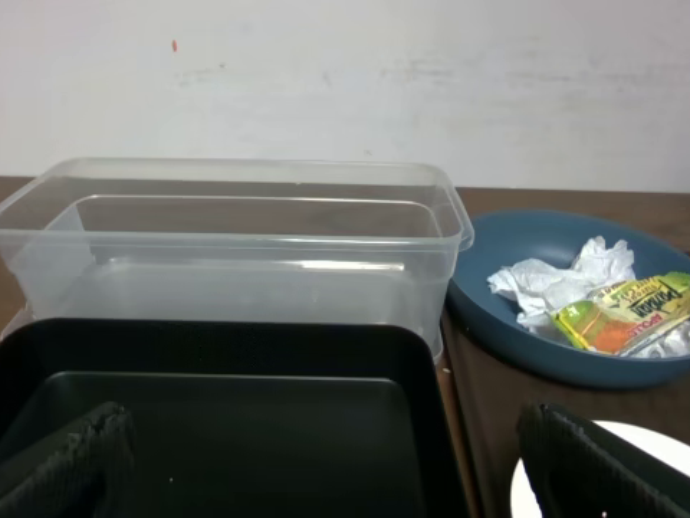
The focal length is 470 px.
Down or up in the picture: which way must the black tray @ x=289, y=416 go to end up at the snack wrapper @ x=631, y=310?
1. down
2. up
2
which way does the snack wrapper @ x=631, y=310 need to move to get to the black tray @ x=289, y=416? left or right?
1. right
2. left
2
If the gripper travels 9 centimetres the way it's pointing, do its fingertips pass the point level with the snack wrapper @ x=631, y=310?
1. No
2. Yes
1
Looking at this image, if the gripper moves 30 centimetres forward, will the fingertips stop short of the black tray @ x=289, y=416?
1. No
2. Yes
1
